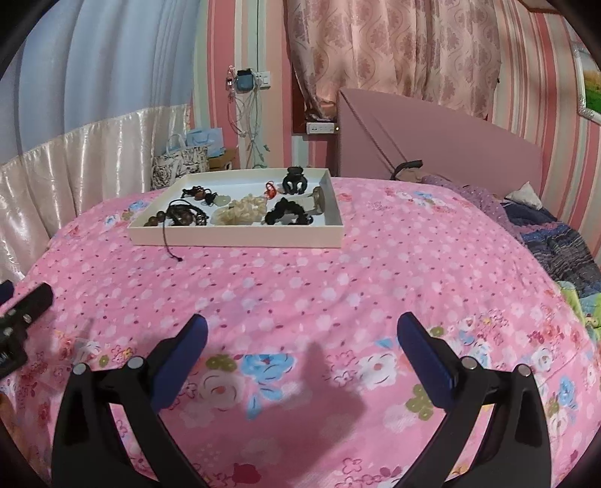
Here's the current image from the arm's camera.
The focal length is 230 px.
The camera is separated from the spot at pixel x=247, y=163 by 121.7 cm.
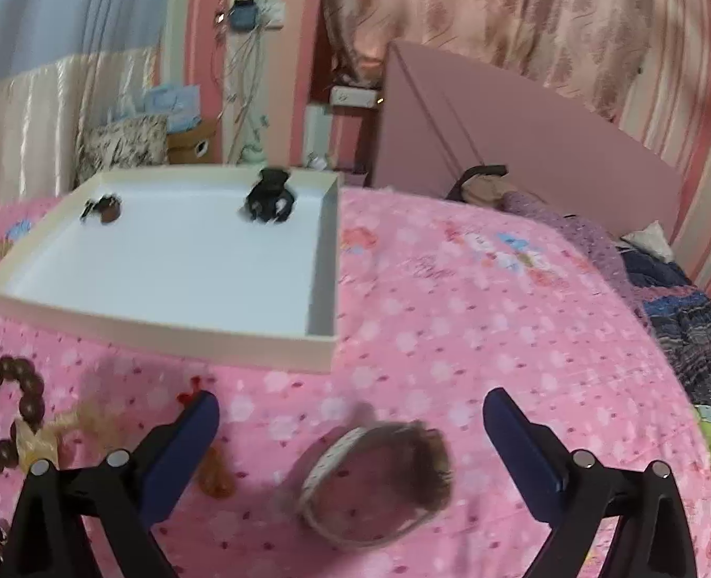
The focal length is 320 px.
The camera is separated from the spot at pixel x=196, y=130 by 78.9 cm.
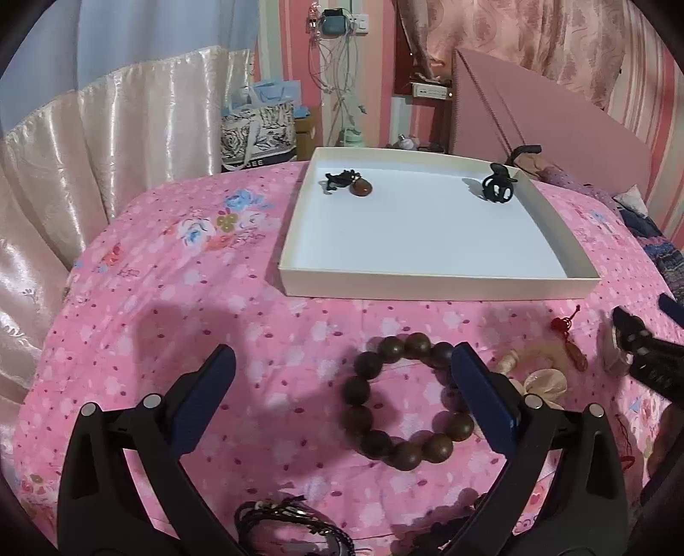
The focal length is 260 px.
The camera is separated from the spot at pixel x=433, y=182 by 34.9 cm.
